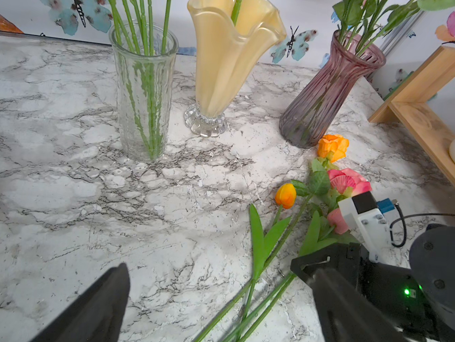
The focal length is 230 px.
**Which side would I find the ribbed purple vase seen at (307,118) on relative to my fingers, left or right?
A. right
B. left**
A

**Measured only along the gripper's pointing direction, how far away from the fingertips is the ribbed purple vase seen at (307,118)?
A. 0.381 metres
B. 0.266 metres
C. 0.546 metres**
A

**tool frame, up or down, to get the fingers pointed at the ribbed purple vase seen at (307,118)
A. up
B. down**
B

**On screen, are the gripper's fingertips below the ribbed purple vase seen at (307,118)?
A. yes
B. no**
A

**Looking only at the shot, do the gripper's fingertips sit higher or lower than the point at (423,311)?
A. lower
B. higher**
B

